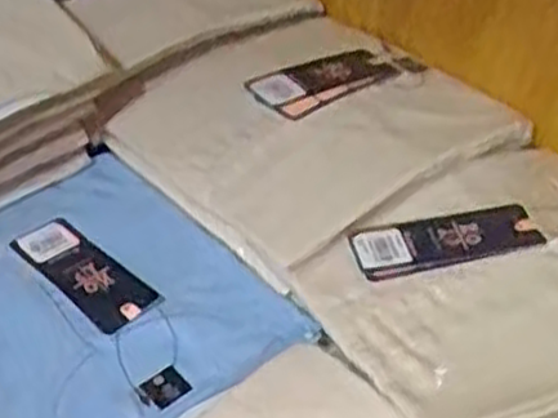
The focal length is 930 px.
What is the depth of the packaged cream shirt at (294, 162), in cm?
69.1
